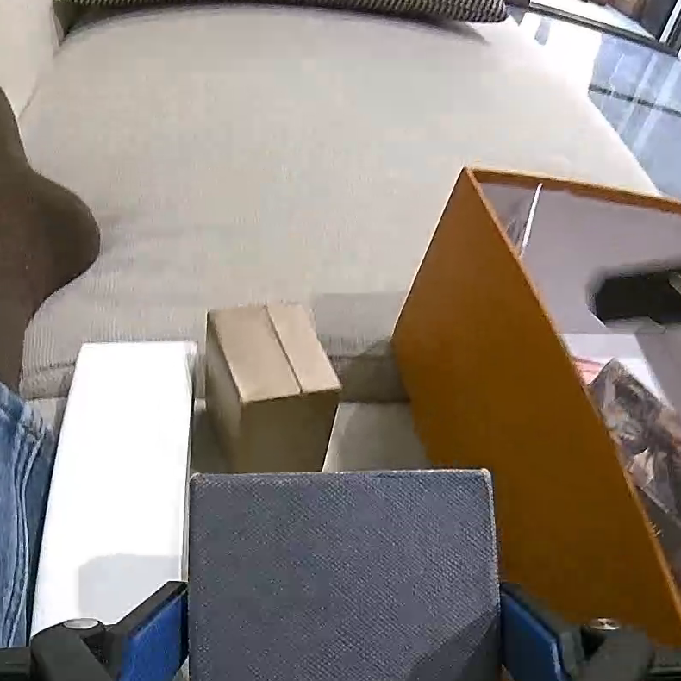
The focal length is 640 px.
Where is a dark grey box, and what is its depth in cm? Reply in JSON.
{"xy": [340, 608], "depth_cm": 11.7}
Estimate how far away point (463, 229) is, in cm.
26.0
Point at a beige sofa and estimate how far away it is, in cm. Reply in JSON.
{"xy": [309, 124], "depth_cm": 47.0}
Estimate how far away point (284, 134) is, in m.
0.456
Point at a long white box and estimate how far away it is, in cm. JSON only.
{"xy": [120, 469], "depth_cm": 25.2}
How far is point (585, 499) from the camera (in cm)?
19.9
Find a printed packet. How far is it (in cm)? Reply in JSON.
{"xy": [663, 460], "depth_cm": 23.2}
